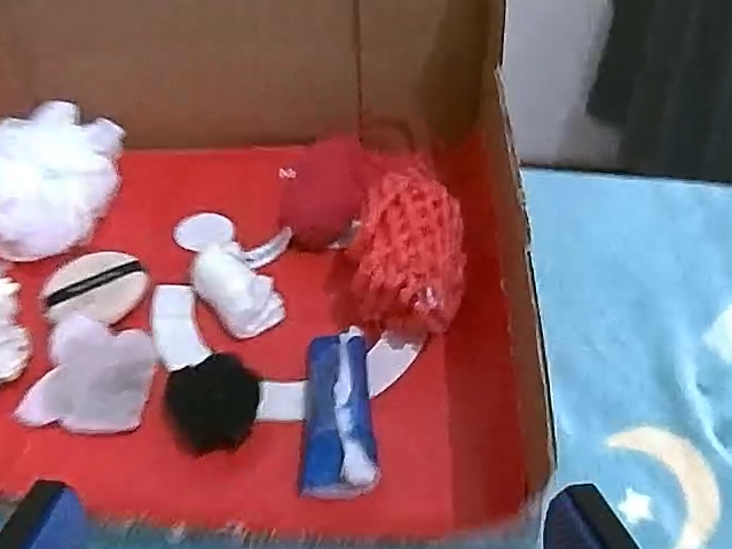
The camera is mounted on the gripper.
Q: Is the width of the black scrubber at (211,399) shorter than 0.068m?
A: Yes
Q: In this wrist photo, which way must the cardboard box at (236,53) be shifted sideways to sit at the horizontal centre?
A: Right
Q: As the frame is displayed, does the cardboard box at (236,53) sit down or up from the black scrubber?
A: Up
